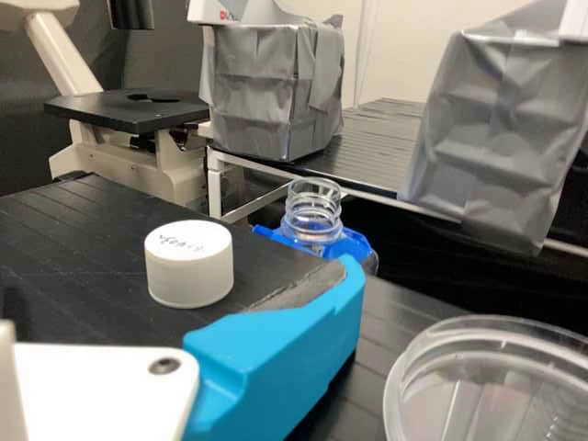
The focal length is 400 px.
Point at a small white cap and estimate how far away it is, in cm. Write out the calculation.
Pixel: (188, 253)
Edge pixels: (146, 266), (233, 261)
Size in the image = √((233 - 146)² + (266 - 261)²) = 87 px
Real size ≈ 3.7 cm
Distance = focal length × real size / size in the image = 400 × 3.7 / 87 = 17.0 cm
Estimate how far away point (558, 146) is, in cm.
22.9
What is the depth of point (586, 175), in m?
0.28
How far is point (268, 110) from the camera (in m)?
0.35
